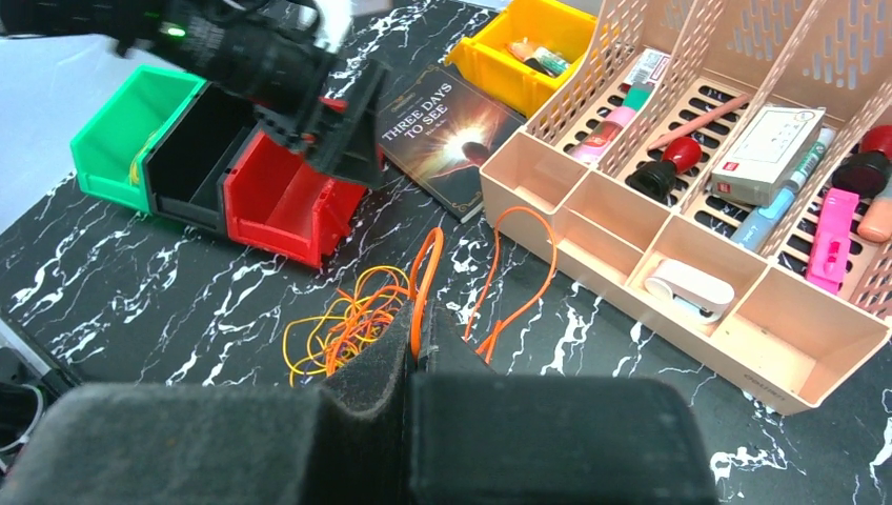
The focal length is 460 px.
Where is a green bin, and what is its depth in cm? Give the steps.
Pixel: (125, 128)
Opposite edges: (101, 198), (156, 68)
Apparent span = √((156 - 101)² + (198 - 68)²) = 141 px
Actual span ≈ 18.5 cm
Distance from the camera = focal length × actual span / apparent span = 460 × 18.5 / 141 = 60.4 cm
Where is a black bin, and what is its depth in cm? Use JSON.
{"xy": [194, 155], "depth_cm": 56.8}
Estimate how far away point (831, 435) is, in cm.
36.4
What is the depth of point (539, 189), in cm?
49.5
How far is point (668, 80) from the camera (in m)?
0.452
